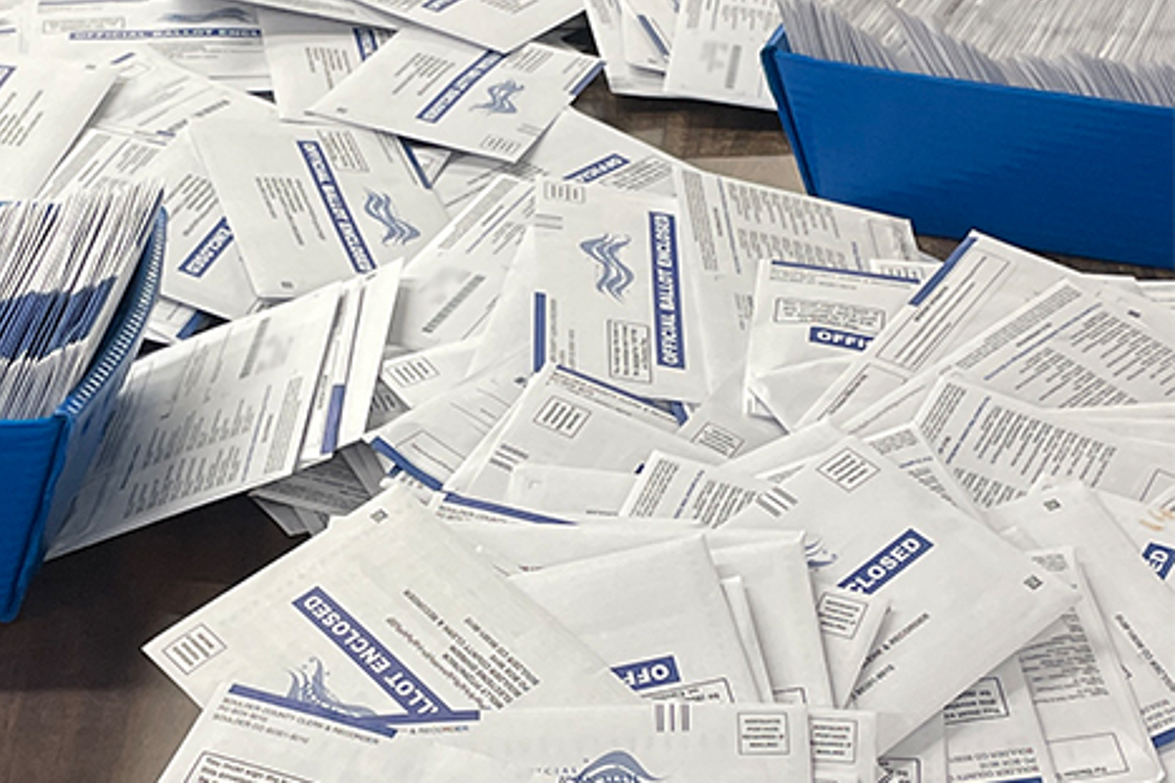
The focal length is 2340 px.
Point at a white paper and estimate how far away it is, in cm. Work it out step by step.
Location: (386, 630)
Edges: (159, 635), (627, 691)
Size in the image = √((627 - 159)² + (691 - 635)²) = 471 px
True size ≈ 20.0 cm
Distance from the camera = focal length × true size / size in the image = 2340 × 20.0 / 471 = 99.4 cm
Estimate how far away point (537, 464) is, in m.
1.09
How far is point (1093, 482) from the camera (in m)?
1.09
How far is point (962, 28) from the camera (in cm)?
131.4
